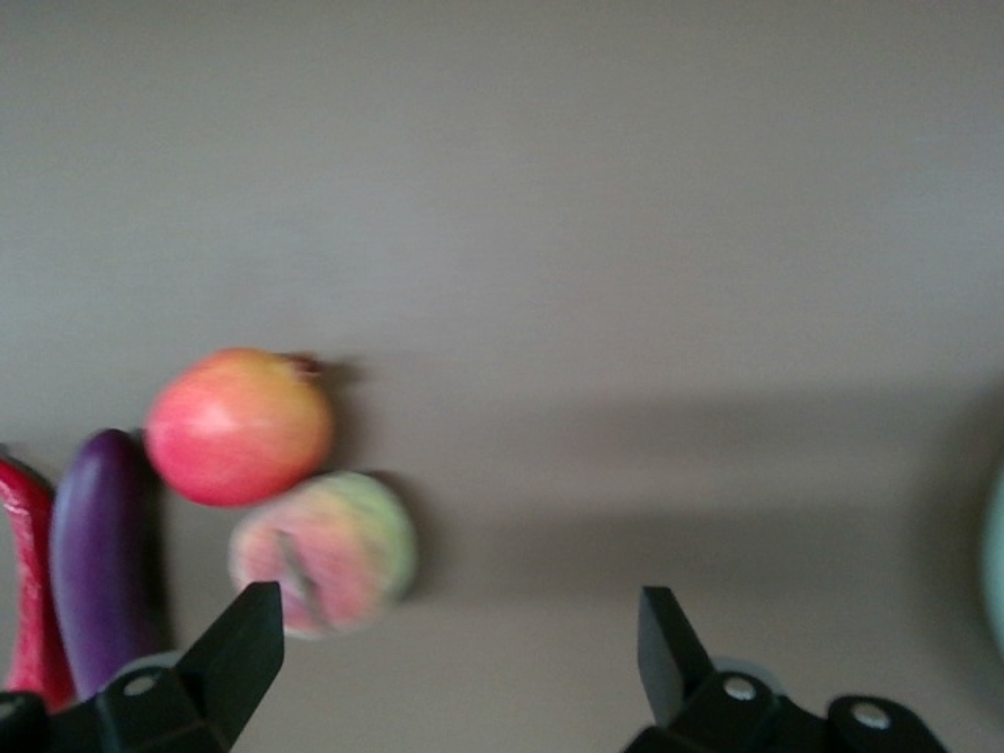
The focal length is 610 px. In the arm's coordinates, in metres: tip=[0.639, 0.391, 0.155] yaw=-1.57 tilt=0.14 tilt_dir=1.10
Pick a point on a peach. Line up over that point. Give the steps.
Peach: at (322, 554)
Where the gripper would land: (521, 477)
Offset right in the image ≈ -0.087 m
Offset up in the image ≈ -0.026 m
Image right, in the arm's axes = (cos(yaw), sin(yaw)) = (cos(-1.57), sin(-1.57)) = (0.001, -1.000)
Image up, in the arm's axes = (-sin(yaw), cos(yaw)) = (1.000, 0.001)
Move = offset right × image right + offset up × image up = -0.087 × (0.001, -1.000) + (-0.026) × (1.000, 0.001) = (-0.026, 0.087) m
New position = tip + move = (0.639, 0.391) + (-0.026, 0.087) = (0.613, 0.478) m
Distance to move = √((-0.026)² + 0.087²) = 0.091 m
Lined up already (within 0.02 m)? 0.091 ≥ 0.02, so no
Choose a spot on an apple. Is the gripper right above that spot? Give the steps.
Apple: at (239, 425)
Where the gripper would land: (521, 477)
Offset right in the image ≈ -0.116 m
Offset up in the image ≈ 0.035 m
Image right, in the arm's axes = (cos(yaw), sin(yaw)) = (cos(-1.57), sin(-1.57)) = (0.001, -1.000)
Image up, in the arm's axes = (-sin(yaw), cos(yaw)) = (1.000, 0.001)
Move = offset right × image right + offset up × image up = -0.116 × (0.001, -1.000) + 0.035 × (1.000, 0.001) = (0.035, 0.116) m
New position = tip + move = (0.639, 0.391) + (0.035, 0.116) = (0.674, 0.507) m
Distance to move = √(0.035² + 0.116²) = 0.121 m
Lined up (within 0.02 m)? 0.121 ≥ 0.02, so no
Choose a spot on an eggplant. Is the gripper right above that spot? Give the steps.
Eggplant: at (102, 540)
Where the gripper would land: (521, 477)
Offset right in the image ≈ -0.215 m
Offset up in the image ≈ -0.030 m
Image right, in the arm's axes = (cos(yaw), sin(yaw)) = (cos(-1.57), sin(-1.57)) = (0.001, -1.000)
Image up, in the arm's axes = (-sin(yaw), cos(yaw)) = (1.000, 0.001)
Move = offset right × image right + offset up × image up = -0.215 × (0.001, -1.000) + (-0.030) × (1.000, 0.001) = (-0.030, 0.215) m
New position = tip + move = (0.639, 0.391) + (-0.030, 0.215) = (0.609, 0.606) m
Distance to move = √((-0.030)² + 0.215²) = 0.217 m
Lined up (within 0.02 m)? 0.217 ≥ 0.02, so no
